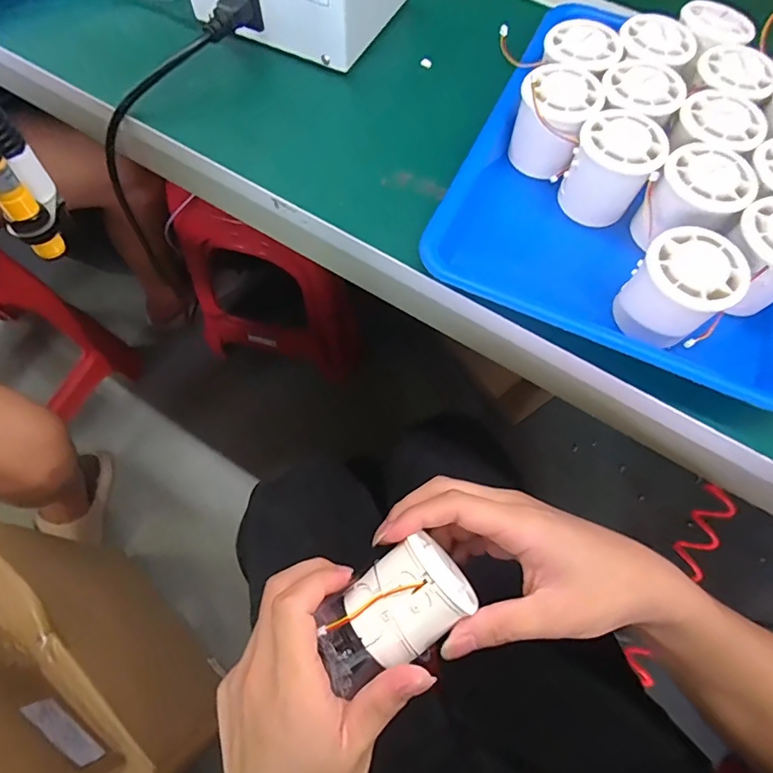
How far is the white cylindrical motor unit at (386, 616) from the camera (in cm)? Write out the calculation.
Edge pixels: (325, 669), (458, 566)
Real size ≈ 9.6 cm
Size in the image = √((458 - 325)² + (669 - 566)²) = 168 px
Focal length ≈ 480 px
Depth = focal length · real size / size in the image = 480 · 9.6 / 168 = 27.4 cm
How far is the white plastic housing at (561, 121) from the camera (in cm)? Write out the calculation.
Edge pixels: (569, 66), (539, 180)
Real size ≈ 8.8 cm
Size in the image = √((569 - 539)² + (180 - 66)²) = 118 px
Depth = focal length · real size / size in the image = 480 · 8.8 / 118 = 35.8 cm
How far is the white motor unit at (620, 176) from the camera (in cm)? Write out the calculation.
Edge pixels: (645, 116), (567, 216)
Real size ≈ 9.1 cm
Size in the image = √((645 - 567)² + (216 - 116)²) = 127 px
Depth = focal length · real size / size in the image = 480 · 9.1 / 127 = 34.4 cm
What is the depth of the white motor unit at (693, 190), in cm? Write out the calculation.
Edge pixels: (644, 195), (756, 195)
Real size ≈ 7.7 cm
Size in the image = 756 - 644 = 112 px
Depth = focal length · real size / size in the image = 480 · 7.7 / 112 = 33.0 cm
